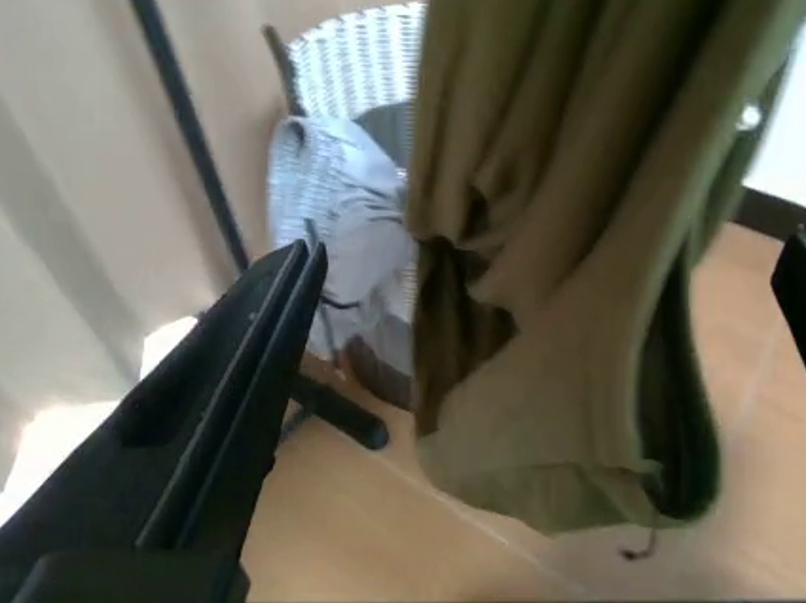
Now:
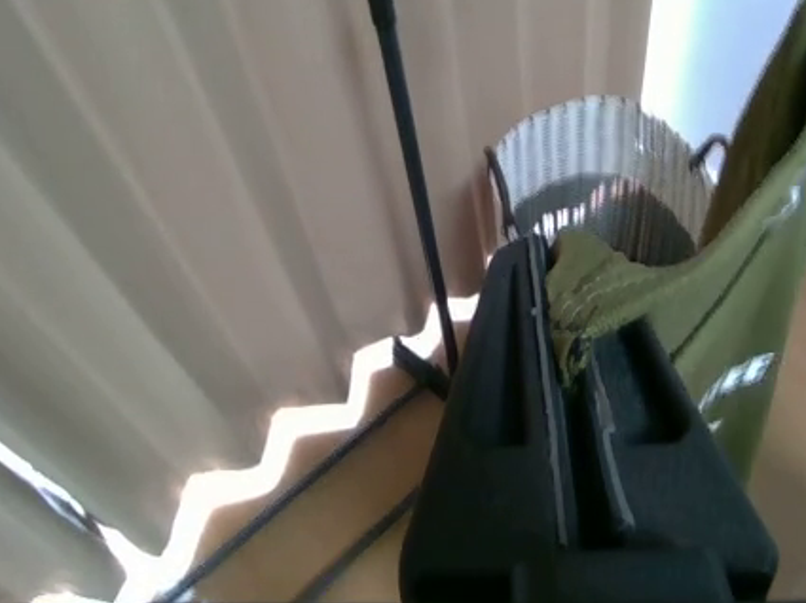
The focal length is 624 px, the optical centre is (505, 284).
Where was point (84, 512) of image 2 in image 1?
out of view
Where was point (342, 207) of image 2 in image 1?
[90, 131]
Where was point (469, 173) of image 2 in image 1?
[273, 101]
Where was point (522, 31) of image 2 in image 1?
out of view
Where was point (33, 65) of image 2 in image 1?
out of view
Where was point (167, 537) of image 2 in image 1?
out of view
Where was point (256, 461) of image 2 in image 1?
out of view
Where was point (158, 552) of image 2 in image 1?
out of view
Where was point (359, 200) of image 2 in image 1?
[115, 122]
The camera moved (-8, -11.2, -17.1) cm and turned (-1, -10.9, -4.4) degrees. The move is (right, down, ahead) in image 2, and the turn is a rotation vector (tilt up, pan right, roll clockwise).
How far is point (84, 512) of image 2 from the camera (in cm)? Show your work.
Match in image 1: out of view, so can't triangulate
Estimated depth ≈ 87.9 cm
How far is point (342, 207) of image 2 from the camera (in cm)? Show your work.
Match in image 1: (90, 131)
Lens distortion: small
Without the rotation = (90, 131) rotated by (1, 10.9, 4.4) degrees = (254, 110)
Disparity in y = 110 - 207 = -97 px
Pixels from centre = 110 - 284 = -174 px
Depth = (focal length × move down - pixels from centre × move ahead) / disparity = (624 × (-11.2) - (-174) × (-17.1)) / (-97) = (-6988.8 - 2975.4) / (-97) = -9964.2 / (-97) = 102.7 cm
